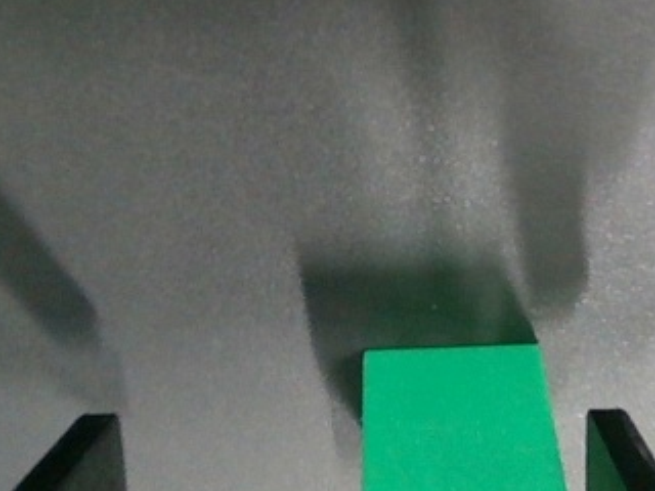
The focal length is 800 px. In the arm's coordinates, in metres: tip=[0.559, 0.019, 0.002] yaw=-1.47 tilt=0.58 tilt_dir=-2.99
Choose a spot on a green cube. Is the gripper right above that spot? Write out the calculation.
Green cube: pixel (461, 473)
Spot straight below the gripper: (357, 424)
Offset right in the picture ≈ 0.020 m
Offset up in the picture ≈ 0.024 m, ignoring height (the point only appears below the landing spot because of the viewpoint)
Picture right, in the arm's axes = (cos(yaw), sin(yaw)) = (cos(-1.47), sin(-1.47)) = (0.101, -0.995)
Picture up, in the arm's axes = (-sin(yaw), cos(yaw)) = (0.995, 0.101)
Move = offset right × picture right + offset up × picture up = 0.020 × (0.101, -0.995) + 0.024 × (0.995, 0.101) = (0.026, -0.017) m
Target = tip + move = (0.559, 0.019) + (0.026, -0.017) = (0.585, 0.002) m
Distance to move = √(0.026² + (-0.017)²) = 0.031 m
Lined up (within 0.02 m)? 0.031 ≥ 0.02, so no
